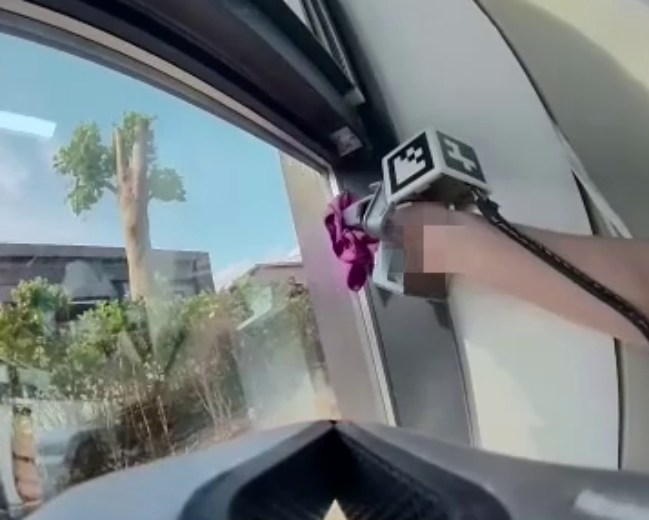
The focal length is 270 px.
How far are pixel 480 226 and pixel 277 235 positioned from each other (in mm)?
240

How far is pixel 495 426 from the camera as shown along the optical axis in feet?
1.10

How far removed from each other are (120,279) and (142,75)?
19.2cm

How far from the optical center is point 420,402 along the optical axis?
1.198 feet

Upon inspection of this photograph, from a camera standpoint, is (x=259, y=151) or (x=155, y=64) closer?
(x=155, y=64)

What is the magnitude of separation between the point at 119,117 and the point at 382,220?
264 mm

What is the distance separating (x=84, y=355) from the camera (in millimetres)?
154

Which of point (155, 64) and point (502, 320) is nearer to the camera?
point (155, 64)

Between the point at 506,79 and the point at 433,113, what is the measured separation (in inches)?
5.51

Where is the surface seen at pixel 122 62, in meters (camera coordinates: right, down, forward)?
(-0.180, -0.181, 0.190)

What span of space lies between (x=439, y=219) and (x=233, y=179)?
230mm

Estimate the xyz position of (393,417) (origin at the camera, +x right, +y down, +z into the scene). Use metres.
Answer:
(0.106, 0.242, 0.376)

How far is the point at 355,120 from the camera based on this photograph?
41.4 cm

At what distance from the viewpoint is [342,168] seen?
443mm

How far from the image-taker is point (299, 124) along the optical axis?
1.233 feet

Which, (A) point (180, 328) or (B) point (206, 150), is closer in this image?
(A) point (180, 328)

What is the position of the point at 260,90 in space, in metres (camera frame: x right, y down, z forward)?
(-0.075, -0.203, 0.300)

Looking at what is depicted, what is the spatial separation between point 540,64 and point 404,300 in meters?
0.46

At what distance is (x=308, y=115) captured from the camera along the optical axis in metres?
0.37

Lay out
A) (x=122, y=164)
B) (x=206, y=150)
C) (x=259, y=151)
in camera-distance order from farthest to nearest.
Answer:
(x=259, y=151), (x=206, y=150), (x=122, y=164)

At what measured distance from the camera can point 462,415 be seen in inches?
13.52

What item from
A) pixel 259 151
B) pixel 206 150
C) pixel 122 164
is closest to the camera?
pixel 122 164

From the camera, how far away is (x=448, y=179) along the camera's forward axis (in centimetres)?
22.5
